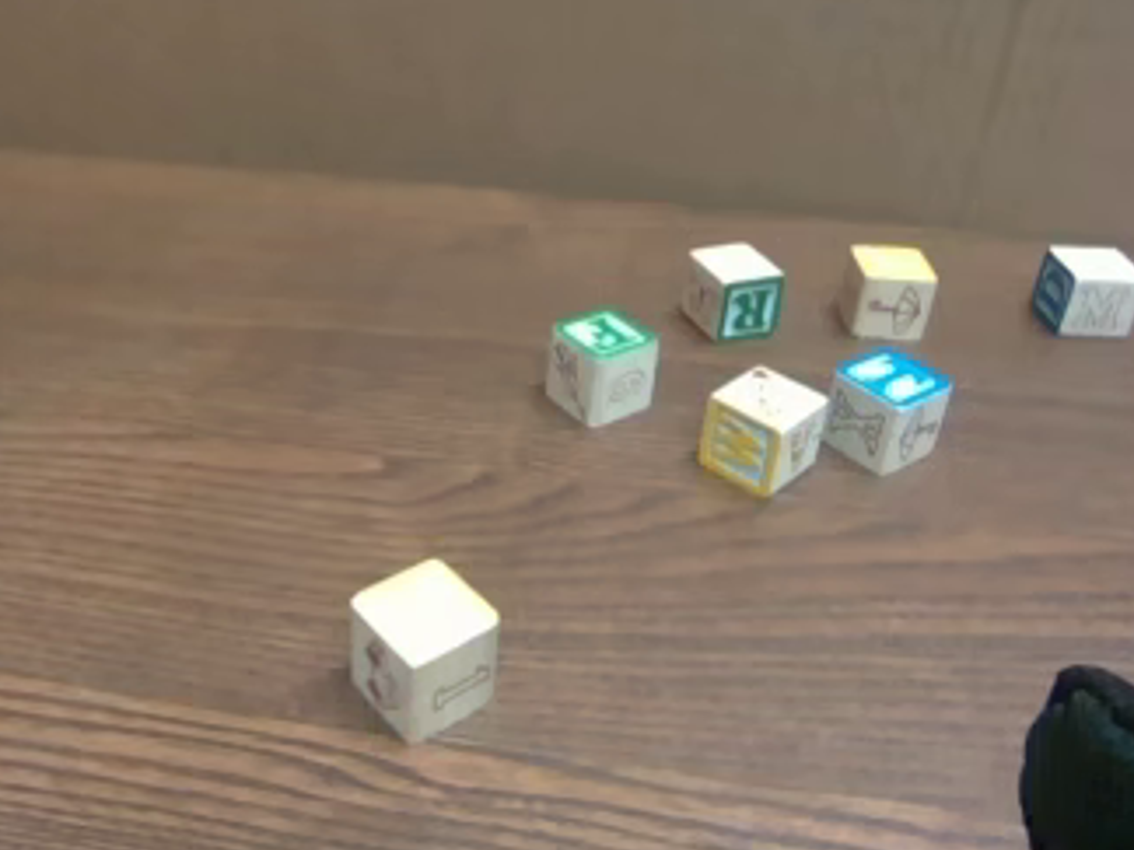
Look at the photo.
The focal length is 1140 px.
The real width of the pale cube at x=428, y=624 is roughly 4.4 cm.
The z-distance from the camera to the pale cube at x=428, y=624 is 29.6 cm.
